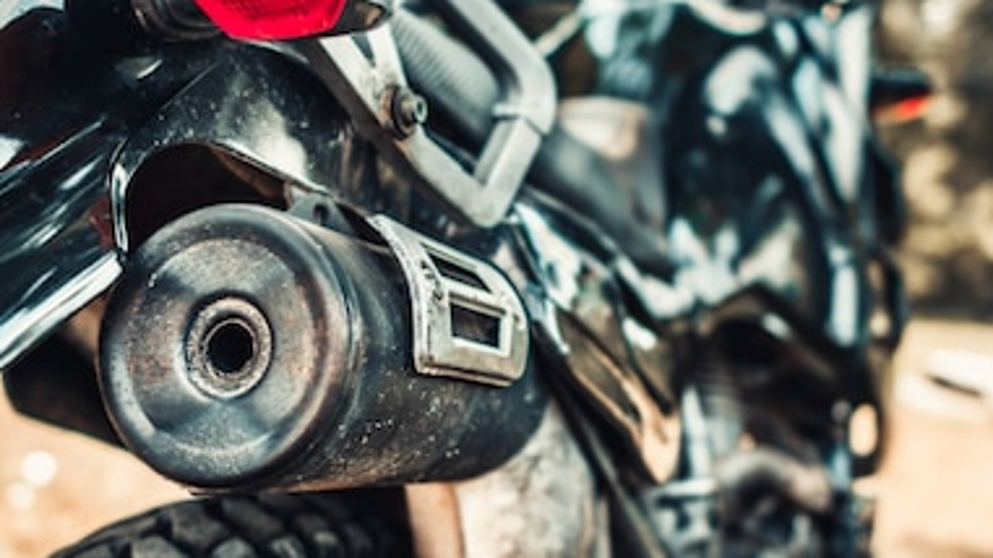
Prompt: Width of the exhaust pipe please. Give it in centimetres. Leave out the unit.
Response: 10.8

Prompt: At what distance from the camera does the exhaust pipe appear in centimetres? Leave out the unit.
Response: 47.9

